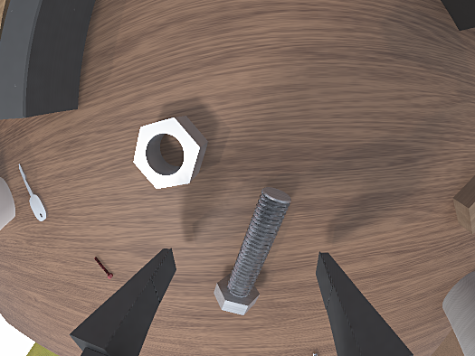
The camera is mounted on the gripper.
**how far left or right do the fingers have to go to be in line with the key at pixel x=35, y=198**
Approximately 188 mm to the left.

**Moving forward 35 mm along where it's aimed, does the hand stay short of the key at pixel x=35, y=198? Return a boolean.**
false

